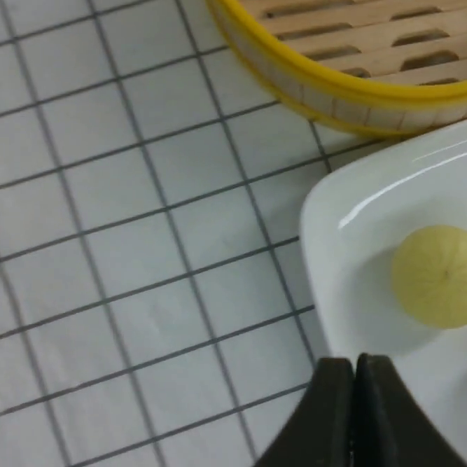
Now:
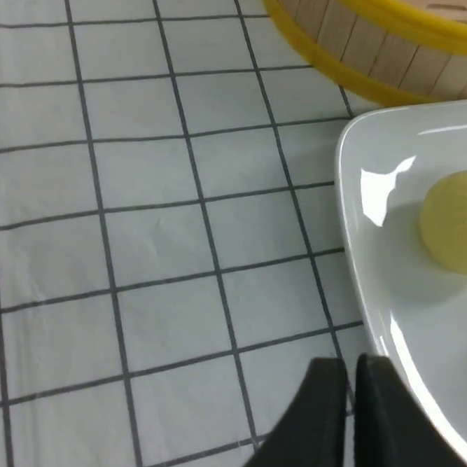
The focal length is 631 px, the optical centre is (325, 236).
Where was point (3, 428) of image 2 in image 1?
out of view
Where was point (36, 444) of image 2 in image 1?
out of view
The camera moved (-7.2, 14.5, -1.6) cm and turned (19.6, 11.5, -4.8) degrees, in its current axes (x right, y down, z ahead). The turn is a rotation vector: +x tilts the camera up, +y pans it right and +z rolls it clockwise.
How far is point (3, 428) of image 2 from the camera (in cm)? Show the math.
Same point in image 1: out of view, so can't triangulate
Depth ≈ 27.0 cm
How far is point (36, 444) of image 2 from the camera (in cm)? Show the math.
Same point in image 1: out of view, so can't triangulate
Depth ≈ 27.1 cm
